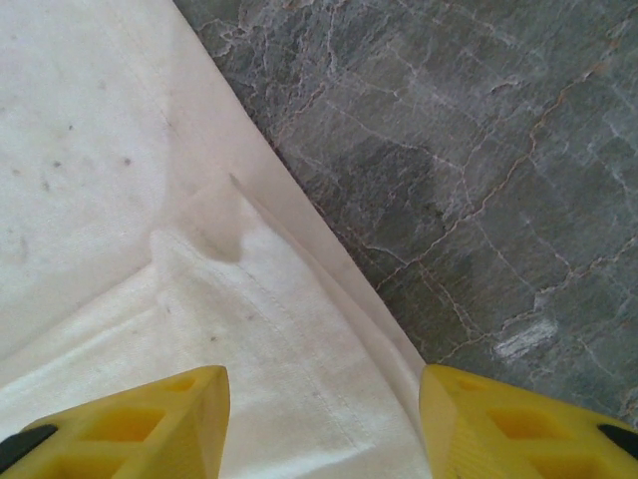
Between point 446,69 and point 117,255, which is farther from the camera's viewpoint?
point 117,255

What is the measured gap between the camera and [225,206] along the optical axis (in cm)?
11.8

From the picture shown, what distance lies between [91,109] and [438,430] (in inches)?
5.14

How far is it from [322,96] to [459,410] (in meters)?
0.09

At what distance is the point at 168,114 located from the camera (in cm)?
11.7

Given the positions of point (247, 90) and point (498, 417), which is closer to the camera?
point (498, 417)

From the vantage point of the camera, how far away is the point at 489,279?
4.36 inches

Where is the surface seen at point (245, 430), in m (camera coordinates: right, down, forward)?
(-0.025, 0.062, 0.124)

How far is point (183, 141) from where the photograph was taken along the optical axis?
11.7 centimetres

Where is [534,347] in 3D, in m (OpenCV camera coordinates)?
(0.061, 0.032, 0.112)

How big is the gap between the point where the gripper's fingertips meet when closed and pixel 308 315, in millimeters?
28

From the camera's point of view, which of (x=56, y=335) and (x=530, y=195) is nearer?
(x=530, y=195)

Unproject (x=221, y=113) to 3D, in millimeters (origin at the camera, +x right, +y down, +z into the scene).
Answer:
(-30, -36, 114)

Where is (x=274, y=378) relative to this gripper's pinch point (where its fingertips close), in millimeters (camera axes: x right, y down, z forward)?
(-16, 9, 29)

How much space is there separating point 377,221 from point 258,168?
0.125 ft

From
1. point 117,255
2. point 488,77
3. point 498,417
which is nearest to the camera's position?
point 498,417

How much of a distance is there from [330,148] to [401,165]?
2.1 cm

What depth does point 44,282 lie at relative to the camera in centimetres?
13.1

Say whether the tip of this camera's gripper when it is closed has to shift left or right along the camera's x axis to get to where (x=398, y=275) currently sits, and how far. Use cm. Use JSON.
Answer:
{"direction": "right", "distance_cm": 2.2}

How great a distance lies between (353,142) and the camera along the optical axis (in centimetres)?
11.1

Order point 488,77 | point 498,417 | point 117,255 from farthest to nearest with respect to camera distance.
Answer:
point 117,255
point 488,77
point 498,417

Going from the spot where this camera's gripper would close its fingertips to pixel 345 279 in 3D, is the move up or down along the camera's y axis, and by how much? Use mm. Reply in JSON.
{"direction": "up", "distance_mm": 22}

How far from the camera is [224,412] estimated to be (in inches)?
3.57

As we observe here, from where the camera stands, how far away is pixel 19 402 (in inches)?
5.44

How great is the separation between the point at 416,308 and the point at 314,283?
0.101 feet

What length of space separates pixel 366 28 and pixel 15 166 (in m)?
0.12

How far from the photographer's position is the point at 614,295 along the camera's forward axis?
10.7cm
